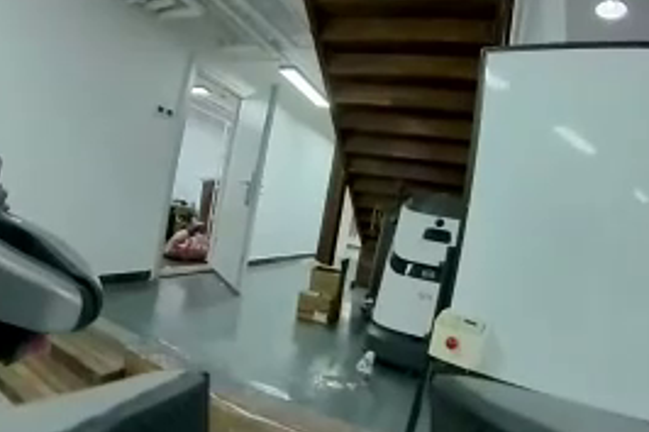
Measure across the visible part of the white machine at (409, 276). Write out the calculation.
Actual size ≈ 100.4 cm
Edge pixels: (386, 360), (433, 195)
Apparent size = √((433 - 386)² + (360 - 195)²) = 172 px
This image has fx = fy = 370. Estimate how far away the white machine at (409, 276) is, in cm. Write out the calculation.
Distance from the camera = focal length · actual size / apparent size = 370 · 100.4 / 172 = 216.0 cm
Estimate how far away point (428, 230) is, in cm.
207.5
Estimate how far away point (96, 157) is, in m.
2.52
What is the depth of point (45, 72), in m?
2.04
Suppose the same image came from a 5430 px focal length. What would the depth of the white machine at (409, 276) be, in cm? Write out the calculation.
Distance from the camera = focal length · actual size / apparent size = 5430 · 100.4 / 172 = 3169.6 cm
